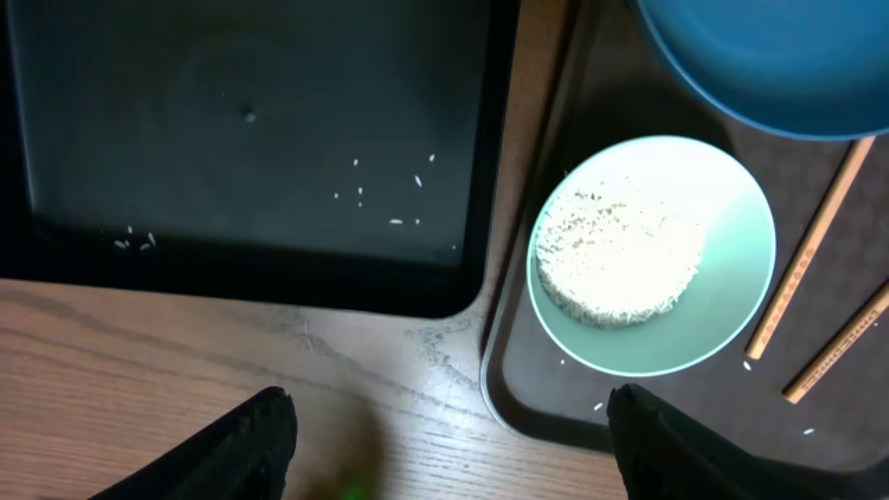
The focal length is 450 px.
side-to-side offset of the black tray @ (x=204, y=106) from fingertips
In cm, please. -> Maybe 13.1 centimeters to the left.
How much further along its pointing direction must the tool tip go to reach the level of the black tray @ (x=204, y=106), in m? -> 0.180 meters or so.
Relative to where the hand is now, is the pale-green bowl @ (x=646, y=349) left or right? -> Right for the pale-green bowl @ (x=646, y=349).
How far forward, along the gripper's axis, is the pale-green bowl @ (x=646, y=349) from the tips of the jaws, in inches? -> That'd be 5.0 inches.
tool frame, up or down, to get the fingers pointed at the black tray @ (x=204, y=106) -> To aim directly at the black tray @ (x=204, y=106), the end effector must shift, in its own frame, up.
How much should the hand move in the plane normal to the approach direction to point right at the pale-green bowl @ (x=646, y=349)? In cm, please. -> Move 10.9 centimeters to the right and 8.4 centimeters down.
